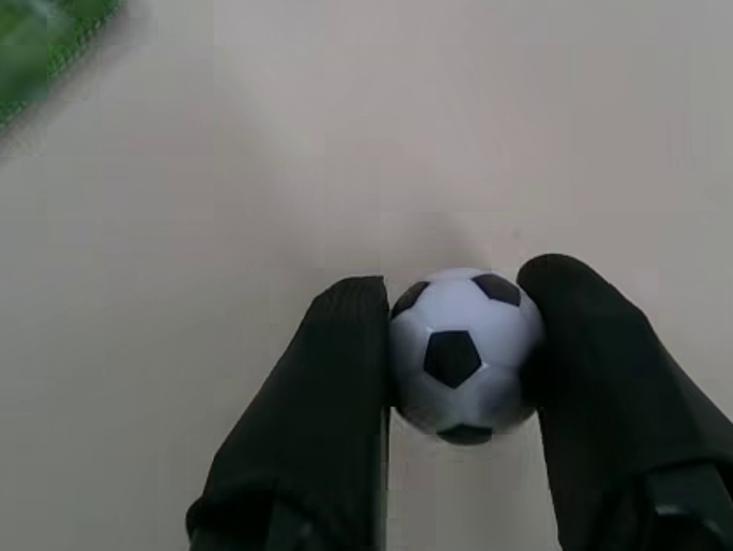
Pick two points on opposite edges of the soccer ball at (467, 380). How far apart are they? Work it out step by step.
Actual span ~ 2.2 cm
Edges: (467, 270), (467, 444)
Span in the image = 444 - 270 = 174 px
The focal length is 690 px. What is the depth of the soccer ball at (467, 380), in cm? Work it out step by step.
Depth = focal length * actual span / span in the image = 690 * 2.2 / 174 = 8.7 cm
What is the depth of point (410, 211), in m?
0.140
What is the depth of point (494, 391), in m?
0.080
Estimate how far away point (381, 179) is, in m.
0.145
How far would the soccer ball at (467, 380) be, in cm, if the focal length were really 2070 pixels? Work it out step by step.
Depth = focal length * actual span / span in the image = 2070 * 2.2 / 174 = 26.2 cm
